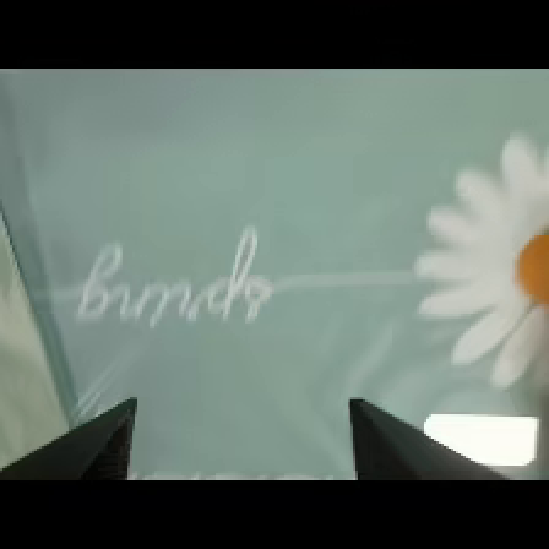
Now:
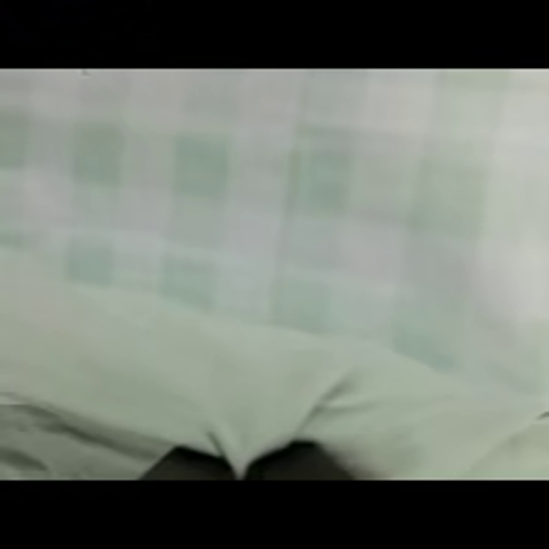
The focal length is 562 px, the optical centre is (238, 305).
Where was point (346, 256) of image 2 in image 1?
out of view
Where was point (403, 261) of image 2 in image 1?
out of view
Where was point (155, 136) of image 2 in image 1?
out of view
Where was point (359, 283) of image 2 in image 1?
out of view
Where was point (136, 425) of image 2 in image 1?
out of view
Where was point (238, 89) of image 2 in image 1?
out of view
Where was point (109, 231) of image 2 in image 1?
out of view
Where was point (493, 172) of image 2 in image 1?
out of view
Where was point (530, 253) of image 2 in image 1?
out of view
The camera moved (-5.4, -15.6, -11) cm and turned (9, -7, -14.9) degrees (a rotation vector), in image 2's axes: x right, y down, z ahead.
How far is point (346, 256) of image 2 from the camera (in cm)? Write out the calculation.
Same point in image 1: out of view, so can't triangulate
Depth: about 36.1 cm
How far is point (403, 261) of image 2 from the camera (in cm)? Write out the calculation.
Same point in image 1: out of view, so can't triangulate
Depth: about 35.1 cm
